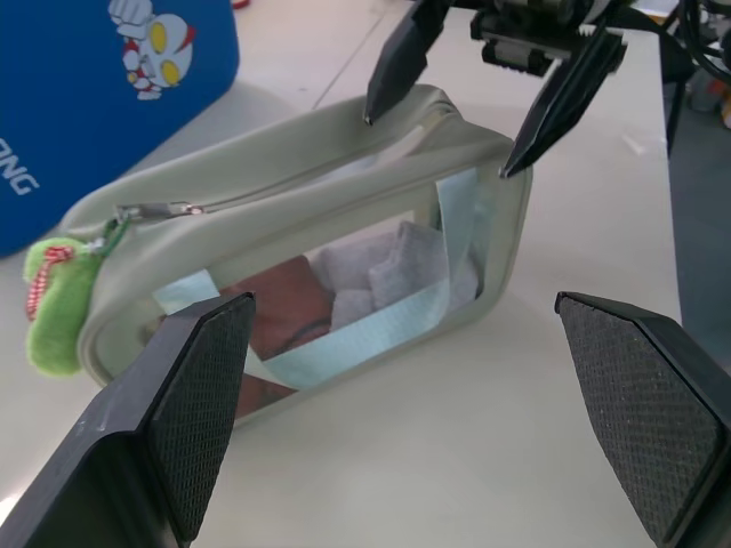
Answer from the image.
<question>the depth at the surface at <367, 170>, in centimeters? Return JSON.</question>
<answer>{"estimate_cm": 21.1}</answer>
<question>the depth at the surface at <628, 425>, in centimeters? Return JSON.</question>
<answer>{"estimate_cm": 7.6}</answer>
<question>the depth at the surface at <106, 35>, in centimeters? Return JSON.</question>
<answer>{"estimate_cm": 37.3}</answer>
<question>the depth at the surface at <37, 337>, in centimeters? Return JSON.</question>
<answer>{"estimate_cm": 18.2}</answer>
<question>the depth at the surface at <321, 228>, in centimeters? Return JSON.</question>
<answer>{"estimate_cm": 20.7}</answer>
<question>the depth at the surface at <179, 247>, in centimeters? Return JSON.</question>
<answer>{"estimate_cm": 18.7}</answer>
